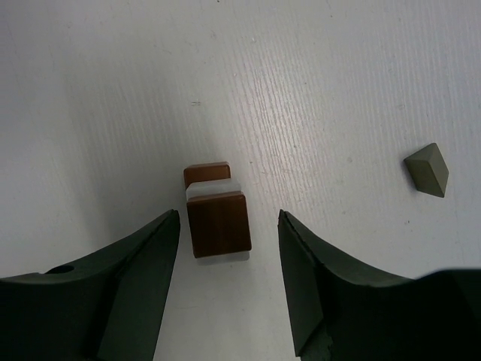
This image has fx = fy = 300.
Which of the small grey wedge block at 426,170 and the wood block tower at 218,223 is at the front, depth-wise?
The wood block tower.
Measure the straight-line distance from the wood block tower at 218,223 to the small grey wedge block at 426,170.
15.8 centimeters.
Give an estimate of the overall length of the small grey wedge block at 426,170.
3.8 centimeters.
